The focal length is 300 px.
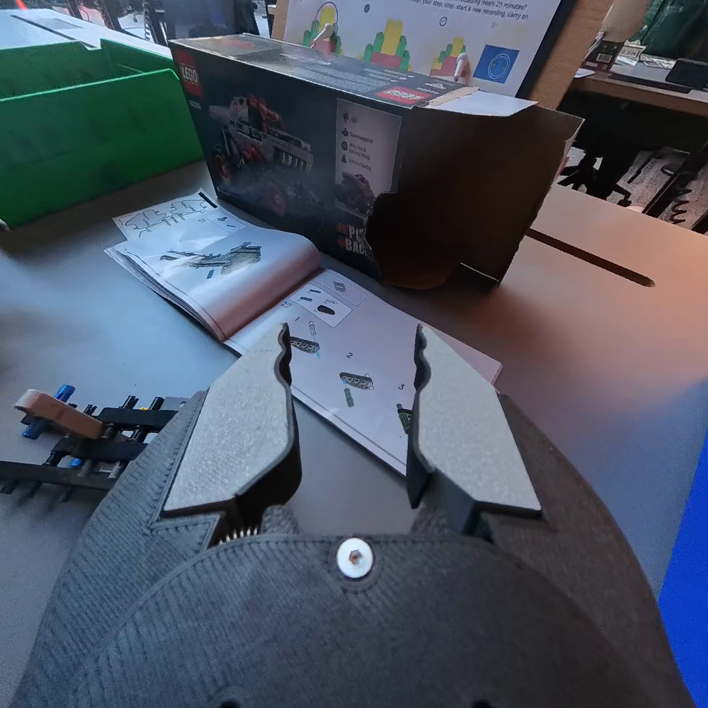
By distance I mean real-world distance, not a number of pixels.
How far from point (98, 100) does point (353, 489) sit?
1.537ft

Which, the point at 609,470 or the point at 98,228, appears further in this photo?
the point at 98,228

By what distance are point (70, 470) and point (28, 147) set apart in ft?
1.139

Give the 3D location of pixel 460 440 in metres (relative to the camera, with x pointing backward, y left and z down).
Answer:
(-0.076, -0.027, 0.022)

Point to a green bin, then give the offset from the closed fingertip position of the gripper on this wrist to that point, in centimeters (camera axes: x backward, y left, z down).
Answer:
(76, 130), offset (-16.6, 29.7, -22.6)

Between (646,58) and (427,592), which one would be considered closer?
(427,592)

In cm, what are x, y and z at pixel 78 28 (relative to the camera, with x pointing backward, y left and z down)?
(-98.3, 91.3, -107.6)

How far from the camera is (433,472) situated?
68 millimetres

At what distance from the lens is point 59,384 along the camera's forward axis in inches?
8.56

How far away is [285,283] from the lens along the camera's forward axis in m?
0.274

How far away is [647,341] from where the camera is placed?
271mm

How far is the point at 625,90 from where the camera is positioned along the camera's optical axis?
1.016 metres

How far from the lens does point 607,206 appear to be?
0.426 m

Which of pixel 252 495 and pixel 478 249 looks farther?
pixel 478 249

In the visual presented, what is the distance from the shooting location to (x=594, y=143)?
1416 mm

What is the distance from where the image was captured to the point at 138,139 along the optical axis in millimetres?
369

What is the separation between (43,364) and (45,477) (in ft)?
0.358

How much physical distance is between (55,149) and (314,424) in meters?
0.406
